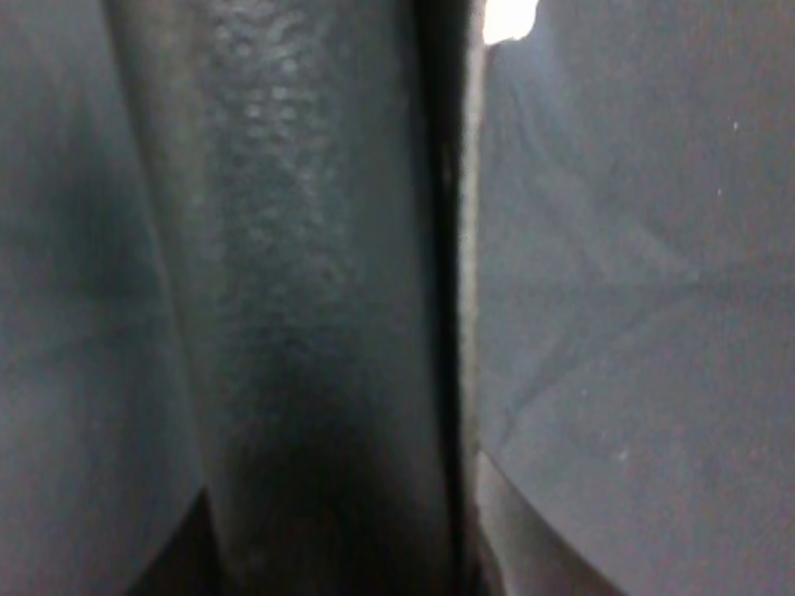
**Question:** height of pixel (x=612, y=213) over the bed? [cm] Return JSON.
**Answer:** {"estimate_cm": 0.0}

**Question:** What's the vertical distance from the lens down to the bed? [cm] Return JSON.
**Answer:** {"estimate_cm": 31.1}

